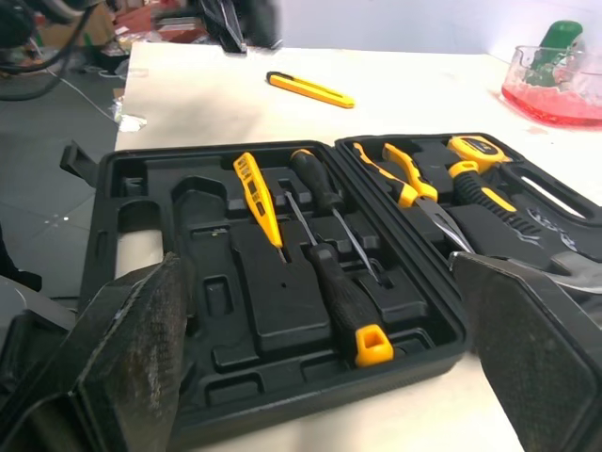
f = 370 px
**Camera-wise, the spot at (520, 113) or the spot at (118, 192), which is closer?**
spot at (118, 192)

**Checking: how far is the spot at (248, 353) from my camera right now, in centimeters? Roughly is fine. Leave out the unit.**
18

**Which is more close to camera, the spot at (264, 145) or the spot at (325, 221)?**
spot at (325, 221)

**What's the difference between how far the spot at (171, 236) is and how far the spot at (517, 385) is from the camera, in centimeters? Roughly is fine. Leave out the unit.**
16

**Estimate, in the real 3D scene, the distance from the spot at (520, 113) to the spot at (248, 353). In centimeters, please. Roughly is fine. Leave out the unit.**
58

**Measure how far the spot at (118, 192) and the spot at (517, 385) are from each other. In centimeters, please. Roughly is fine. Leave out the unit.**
28

